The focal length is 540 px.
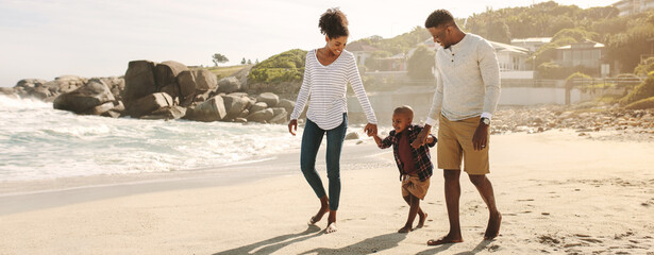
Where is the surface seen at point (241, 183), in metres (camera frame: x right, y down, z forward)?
(-1.21, 0.80, 7.68)

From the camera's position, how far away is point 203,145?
1447 cm

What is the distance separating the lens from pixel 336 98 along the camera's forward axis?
4465 millimetres

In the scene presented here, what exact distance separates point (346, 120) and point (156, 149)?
969cm

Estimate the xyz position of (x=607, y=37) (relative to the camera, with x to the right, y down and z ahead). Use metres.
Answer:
(24.93, -7.98, 47.81)

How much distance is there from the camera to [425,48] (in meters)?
46.7

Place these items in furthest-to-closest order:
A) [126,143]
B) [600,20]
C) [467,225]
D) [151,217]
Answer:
[600,20] > [126,143] > [151,217] > [467,225]

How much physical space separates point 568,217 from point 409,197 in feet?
4.37

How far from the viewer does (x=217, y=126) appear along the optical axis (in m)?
24.4

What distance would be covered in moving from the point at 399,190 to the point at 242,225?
2.22m

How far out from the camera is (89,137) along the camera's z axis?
54.8 feet

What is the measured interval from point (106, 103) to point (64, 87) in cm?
1715

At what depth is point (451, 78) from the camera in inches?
151

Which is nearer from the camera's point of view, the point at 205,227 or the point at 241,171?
the point at 205,227

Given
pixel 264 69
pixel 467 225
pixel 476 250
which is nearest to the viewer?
pixel 476 250

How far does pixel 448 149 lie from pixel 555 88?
104ft

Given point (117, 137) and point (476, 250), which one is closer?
point (476, 250)

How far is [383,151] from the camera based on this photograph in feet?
39.3

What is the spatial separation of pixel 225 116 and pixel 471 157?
26.1m

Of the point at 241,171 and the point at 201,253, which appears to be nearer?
the point at 201,253

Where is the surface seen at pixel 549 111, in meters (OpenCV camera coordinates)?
(10.94, -0.81, 26.50)

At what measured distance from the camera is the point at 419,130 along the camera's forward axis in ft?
14.2

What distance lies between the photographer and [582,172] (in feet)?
22.7
